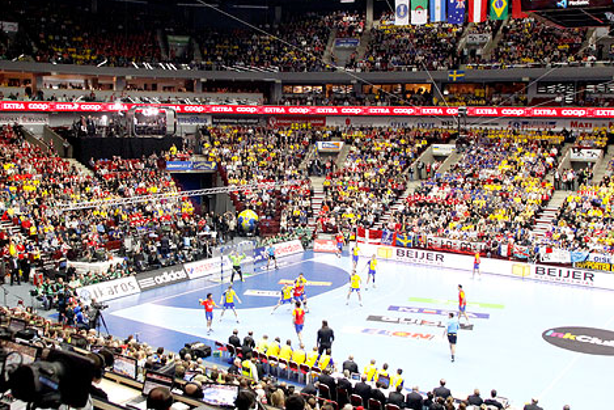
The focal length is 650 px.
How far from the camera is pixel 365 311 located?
24566 millimetres

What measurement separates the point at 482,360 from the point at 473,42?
1442 inches

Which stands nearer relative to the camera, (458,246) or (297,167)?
(458,246)

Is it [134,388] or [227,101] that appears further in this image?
[227,101]

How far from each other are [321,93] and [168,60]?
1329 centimetres

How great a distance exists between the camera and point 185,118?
51.1 meters

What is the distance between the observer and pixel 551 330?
73.0ft

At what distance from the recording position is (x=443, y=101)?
5057cm

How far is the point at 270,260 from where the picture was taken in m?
33.3

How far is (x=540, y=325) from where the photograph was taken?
2291cm

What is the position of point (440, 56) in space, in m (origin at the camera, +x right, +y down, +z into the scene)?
(10.26, -11.40, 50.32)

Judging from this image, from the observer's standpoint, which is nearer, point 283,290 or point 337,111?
point 283,290

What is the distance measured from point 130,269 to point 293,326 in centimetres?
933

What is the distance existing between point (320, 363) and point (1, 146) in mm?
27354

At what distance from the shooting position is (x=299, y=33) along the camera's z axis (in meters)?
58.4

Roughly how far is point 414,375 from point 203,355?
19.5 ft

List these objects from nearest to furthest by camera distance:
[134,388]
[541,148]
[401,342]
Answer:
[134,388], [401,342], [541,148]

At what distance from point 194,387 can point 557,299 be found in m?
22.7

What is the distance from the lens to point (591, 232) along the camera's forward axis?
32.6m

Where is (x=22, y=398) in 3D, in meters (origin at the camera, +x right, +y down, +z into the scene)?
(-1.48, 1.01, 3.31)

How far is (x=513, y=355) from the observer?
1965 centimetres

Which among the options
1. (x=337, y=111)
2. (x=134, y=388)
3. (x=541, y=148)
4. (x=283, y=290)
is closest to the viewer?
(x=134, y=388)

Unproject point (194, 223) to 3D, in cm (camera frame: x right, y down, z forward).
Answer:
(-633, 103, 3610)
